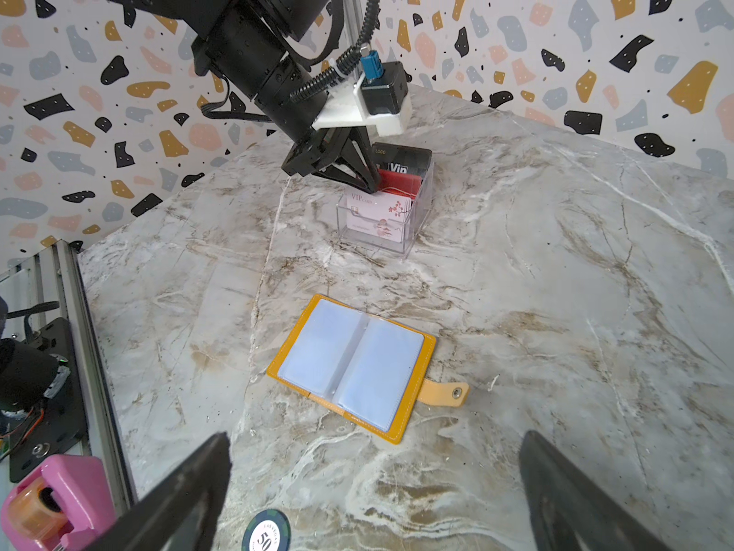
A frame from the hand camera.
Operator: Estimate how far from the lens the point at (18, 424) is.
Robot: 36.0 cm
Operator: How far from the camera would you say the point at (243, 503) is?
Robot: 27.6 cm
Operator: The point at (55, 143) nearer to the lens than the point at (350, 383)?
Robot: no
